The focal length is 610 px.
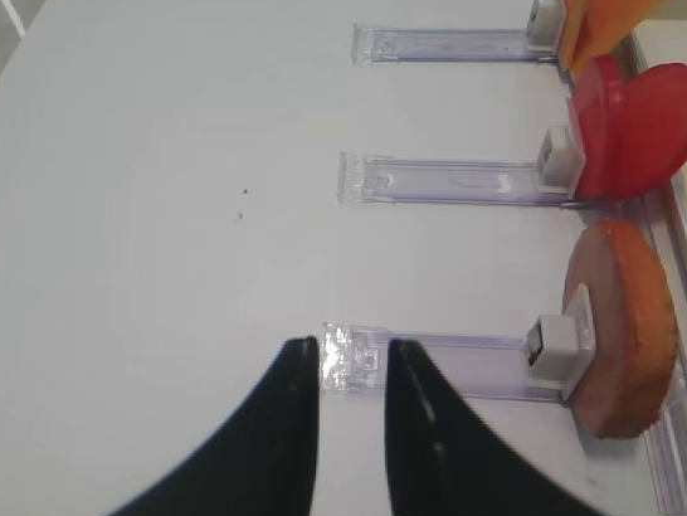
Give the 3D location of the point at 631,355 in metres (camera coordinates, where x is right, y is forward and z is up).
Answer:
(0.111, 0.241, -0.037)

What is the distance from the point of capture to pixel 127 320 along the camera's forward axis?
361 millimetres

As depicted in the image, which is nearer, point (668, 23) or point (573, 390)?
point (573, 390)

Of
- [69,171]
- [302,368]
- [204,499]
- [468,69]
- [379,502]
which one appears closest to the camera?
[204,499]

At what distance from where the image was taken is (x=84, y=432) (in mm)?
327

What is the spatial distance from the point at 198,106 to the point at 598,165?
0.28 meters

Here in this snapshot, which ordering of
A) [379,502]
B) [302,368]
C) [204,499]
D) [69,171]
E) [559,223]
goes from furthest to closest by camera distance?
[69,171], [559,223], [379,502], [302,368], [204,499]

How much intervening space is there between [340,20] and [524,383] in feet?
1.08

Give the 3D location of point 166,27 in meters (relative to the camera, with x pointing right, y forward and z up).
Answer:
(-0.148, 0.509, 0.193)

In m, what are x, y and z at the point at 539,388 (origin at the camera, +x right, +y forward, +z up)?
(0.101, 0.324, -0.067)

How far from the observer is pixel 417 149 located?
1.376 feet

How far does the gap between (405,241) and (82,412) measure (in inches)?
7.99

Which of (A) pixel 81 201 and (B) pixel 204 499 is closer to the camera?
(B) pixel 204 499

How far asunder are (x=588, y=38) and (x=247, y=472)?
1.415 ft

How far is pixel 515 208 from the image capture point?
38.9cm

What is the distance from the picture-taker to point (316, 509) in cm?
30.1

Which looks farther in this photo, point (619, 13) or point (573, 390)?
point (619, 13)

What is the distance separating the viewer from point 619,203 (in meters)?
0.38

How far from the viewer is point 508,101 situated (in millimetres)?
441

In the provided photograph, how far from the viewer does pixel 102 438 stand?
1.067 ft

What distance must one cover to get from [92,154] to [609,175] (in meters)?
0.34

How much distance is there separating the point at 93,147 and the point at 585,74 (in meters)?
0.33

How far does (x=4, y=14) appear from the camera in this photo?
1.711 feet
